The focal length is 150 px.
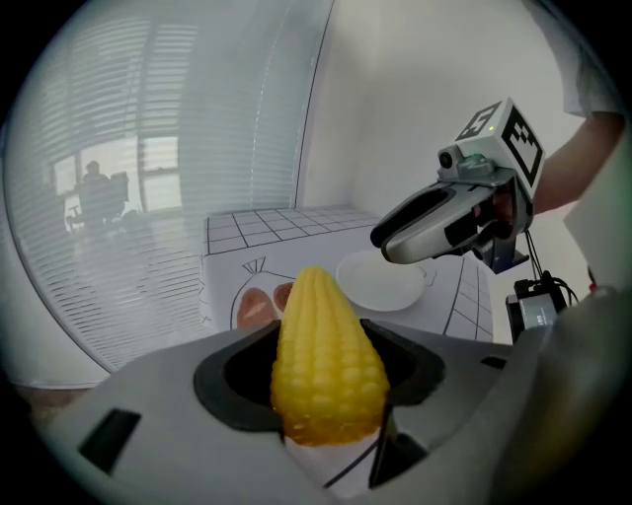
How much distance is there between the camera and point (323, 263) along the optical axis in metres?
0.25

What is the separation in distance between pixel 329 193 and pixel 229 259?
493 mm

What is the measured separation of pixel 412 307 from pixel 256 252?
0.26 meters

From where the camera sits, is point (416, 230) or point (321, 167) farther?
point (321, 167)

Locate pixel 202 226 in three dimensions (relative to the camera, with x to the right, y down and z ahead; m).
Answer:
(-0.283, -0.060, 0.311)

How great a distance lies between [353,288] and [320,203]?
468mm

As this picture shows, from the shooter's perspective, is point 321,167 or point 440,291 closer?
point 440,291

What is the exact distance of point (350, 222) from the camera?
1.524ft

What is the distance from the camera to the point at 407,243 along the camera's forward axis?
0.10 meters

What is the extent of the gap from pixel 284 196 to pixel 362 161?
38.4 cm

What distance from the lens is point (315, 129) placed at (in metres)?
0.43

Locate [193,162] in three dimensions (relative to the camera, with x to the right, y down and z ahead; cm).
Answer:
(-33.2, -23.7, 29.2)

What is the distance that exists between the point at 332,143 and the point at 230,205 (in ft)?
1.41

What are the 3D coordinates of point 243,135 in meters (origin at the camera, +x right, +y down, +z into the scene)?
(-0.214, -0.333, 0.339)

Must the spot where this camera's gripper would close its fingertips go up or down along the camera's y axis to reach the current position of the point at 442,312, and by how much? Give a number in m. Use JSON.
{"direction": "down", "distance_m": 0.039}

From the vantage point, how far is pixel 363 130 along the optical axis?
0.54 metres

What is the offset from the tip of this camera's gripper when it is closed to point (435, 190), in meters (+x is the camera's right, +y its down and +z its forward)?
(0.115, -0.116, 0.015)

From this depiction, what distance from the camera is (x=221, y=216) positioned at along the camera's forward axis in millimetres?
377

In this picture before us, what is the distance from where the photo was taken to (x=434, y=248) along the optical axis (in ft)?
0.30

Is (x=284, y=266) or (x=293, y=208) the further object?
(x=293, y=208)

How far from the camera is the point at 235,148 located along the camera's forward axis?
34.5 centimetres

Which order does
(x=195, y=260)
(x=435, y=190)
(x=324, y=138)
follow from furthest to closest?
1. (x=324, y=138)
2. (x=195, y=260)
3. (x=435, y=190)

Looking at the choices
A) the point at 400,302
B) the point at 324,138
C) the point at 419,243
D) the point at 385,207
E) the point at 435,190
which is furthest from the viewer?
the point at 385,207

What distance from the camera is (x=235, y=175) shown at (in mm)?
383

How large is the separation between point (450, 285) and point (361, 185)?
535mm

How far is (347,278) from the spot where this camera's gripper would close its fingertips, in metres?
0.11

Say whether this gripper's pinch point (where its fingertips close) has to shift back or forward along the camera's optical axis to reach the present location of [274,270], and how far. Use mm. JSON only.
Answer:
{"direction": "forward", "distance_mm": 105}
